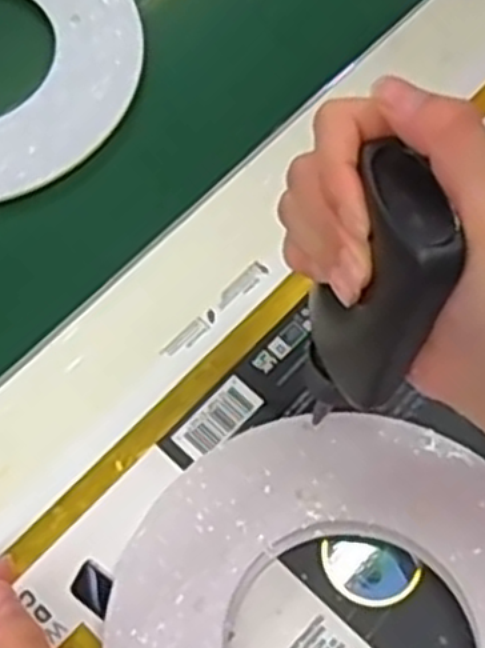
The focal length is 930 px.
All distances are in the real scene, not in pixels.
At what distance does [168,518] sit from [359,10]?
15.65 inches

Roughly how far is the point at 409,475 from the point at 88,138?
0.798 feet

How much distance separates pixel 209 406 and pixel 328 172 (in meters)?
0.164

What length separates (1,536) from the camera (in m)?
0.400

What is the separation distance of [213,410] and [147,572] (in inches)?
3.30

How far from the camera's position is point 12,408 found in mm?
424

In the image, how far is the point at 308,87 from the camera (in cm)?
61.8

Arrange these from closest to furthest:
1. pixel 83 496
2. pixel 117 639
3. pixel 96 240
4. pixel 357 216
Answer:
1. pixel 357 216
2. pixel 117 639
3. pixel 83 496
4. pixel 96 240

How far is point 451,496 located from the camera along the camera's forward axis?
0.400 meters

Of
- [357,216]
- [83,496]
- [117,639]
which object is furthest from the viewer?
[83,496]

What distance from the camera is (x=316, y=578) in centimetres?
40.1

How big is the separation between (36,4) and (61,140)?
0.310 feet

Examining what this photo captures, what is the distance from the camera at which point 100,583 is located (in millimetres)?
398

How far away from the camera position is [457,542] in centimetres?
39.3

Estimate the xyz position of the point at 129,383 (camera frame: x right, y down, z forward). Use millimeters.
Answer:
(-53, 28, 433)

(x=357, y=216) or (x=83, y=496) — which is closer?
(x=357, y=216)

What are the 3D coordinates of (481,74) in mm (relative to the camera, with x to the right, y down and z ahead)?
(133, -140, 527)

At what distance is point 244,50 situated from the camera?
58.1cm

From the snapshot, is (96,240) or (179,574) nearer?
(179,574)

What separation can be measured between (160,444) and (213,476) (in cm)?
3.8

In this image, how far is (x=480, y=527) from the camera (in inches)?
15.55

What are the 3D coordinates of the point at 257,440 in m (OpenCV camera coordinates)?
(0.006, 0.051, 0.404)
